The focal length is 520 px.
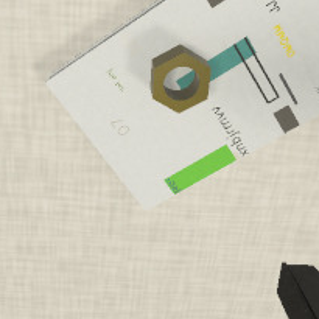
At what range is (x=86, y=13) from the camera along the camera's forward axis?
366 millimetres

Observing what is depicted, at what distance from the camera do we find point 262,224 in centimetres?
47.1

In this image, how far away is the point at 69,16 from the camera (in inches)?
14.40

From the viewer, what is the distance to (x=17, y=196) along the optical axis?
0.432 m

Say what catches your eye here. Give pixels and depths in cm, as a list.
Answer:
- book (254, 51): 38.0 cm
- nut (186, 94): 37.8 cm

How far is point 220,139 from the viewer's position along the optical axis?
0.411 m

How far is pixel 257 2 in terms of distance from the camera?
364 mm

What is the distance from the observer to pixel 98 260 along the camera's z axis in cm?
47.3

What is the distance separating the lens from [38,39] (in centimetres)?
37.1
